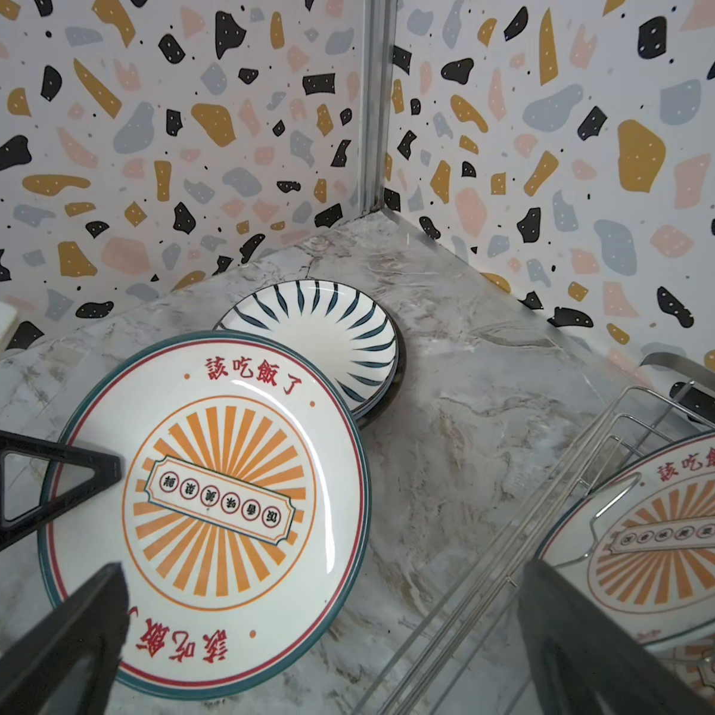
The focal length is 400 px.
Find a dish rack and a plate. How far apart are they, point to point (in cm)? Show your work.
Dish rack: at (459, 666), depth ≈ 28.0 cm
Plate: at (233, 522), depth ≈ 25.7 cm
Offset across the image ≈ 18.5 cm
Depth offset = 28.0 − 25.7 = 2.3 cm
Distance = √(offset across the image² + depth offset²) = √(18.5² + 2.3²) = 18.6 cm
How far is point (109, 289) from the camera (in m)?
0.578
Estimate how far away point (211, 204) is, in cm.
58.8
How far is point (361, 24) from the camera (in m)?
0.550
